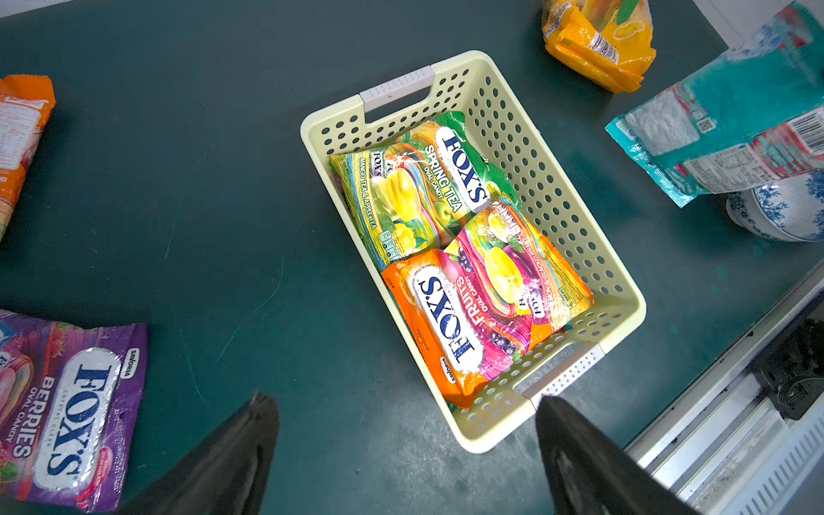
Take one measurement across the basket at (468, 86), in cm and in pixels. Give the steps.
Actual size ≈ 29.5 cm
Opposite edges: (396, 78), (561, 391)
Apparent size = √((561 − 396)² + (391 − 78)²) = 354 px
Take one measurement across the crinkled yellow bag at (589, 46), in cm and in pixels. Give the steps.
Actual size ≈ 13.4 cm
Opposite edges: (545, 46), (650, 46)
Apparent size = 650 − 545 = 105 px
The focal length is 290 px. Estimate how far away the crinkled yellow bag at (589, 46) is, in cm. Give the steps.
Depth = focal length × actual size / apparent size = 290 × 13.4 / 105 = 37.0 cm
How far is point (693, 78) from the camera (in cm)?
27.9
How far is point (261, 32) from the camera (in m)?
0.354
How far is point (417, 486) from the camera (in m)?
0.274
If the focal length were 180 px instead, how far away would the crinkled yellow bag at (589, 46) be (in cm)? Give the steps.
Depth = focal length × actual size / apparent size = 180 × 13.4 / 105 = 23.0 cm
